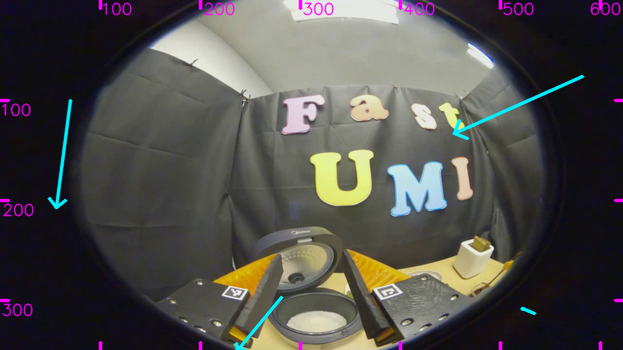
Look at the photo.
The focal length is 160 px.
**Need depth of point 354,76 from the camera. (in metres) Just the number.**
2.05

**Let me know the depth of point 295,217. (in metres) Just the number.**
0.81

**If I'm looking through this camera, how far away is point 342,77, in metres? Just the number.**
2.15

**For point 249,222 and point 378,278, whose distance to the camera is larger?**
point 249,222

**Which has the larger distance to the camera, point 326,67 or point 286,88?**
point 286,88

